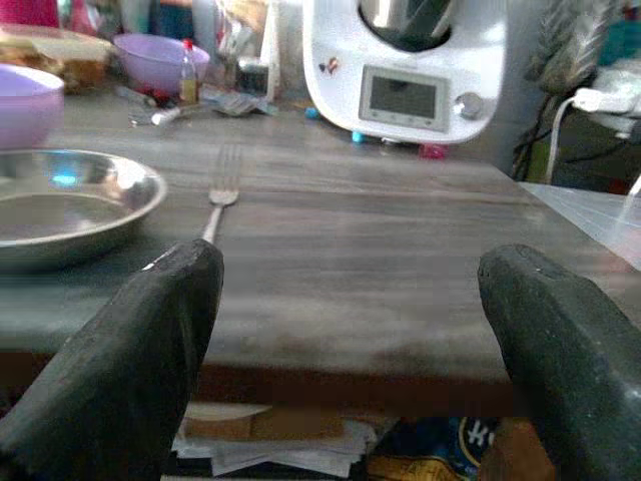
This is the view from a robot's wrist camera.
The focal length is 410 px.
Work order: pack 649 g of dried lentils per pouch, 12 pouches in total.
Query: Please determine how far apart point (249, 193) and point (329, 384) are. Use millimetres. A rough figure will do. Use a full sentence.
Result: The segment joining point (249, 193) and point (329, 384) has a length of 192 mm.
Query: What's the depth of point (161, 394) in this frame (millimetres)? A rough figure will do. Use a full sentence.
Result: Point (161, 394) appears at a camera distance of 67 mm.
Query: Along the viewing direction, how far away is the plate near (70, 205) (millimetres)? A rough figure will do. Use a full sentence.
Result: Judging by eye, the plate near (70, 205) is 260 mm from the camera.
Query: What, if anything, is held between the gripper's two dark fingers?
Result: Nothing is held between the gripper's fingers.
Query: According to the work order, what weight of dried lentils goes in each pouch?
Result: Each pouch gets 649 g of dried lentils.
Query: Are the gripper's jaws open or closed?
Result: The gripper's jaws are open.
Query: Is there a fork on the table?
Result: Yes, there is a fork on the table.
